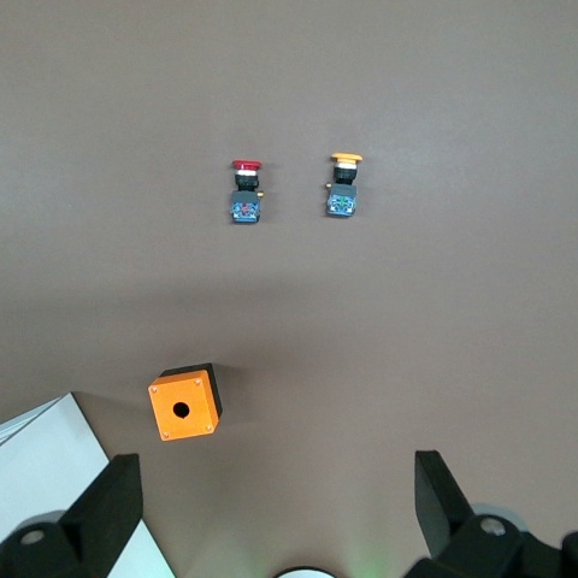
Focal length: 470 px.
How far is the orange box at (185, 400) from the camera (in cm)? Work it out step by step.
Physical size: about 9.2 cm
Edges: (178, 369), (194, 435)
Size in the image = sqrt((194 - 178)^2 + (435 - 369)^2) = 68 px
Distance from the camera = focal length * physical size / size in the image = 470 * 9.2 / 68 = 63.6 cm
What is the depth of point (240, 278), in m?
0.637
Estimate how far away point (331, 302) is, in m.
0.641
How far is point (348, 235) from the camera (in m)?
0.625
